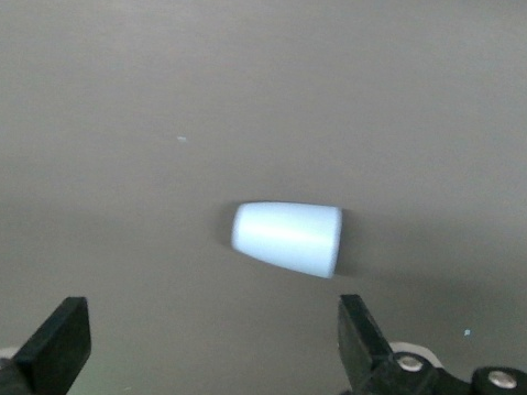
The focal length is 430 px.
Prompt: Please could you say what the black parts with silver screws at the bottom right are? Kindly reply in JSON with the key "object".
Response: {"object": "gripper finger"}

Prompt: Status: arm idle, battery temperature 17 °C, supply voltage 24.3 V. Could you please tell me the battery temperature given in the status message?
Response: The battery temperature is 17 °C.

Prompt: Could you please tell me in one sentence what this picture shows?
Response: A smooth, pale, tapered object lies on its side on a plain grey surface, with black gripper fingers visible at the bottom of the view.

Prompt: Give the lateral move that would center the gripper on the cup near (289, 238). [metres]
Response: 0.059 m to the right, approximately.

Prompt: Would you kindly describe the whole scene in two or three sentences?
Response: A plain grey surface fills the view, with a few tiny pale specks on it. Near the middle lies a pale bluish-white, tapered object that looks like a cup on its side, with soft shadows around it. Two black gripper fingers reach in from the bottom left and bottom right.

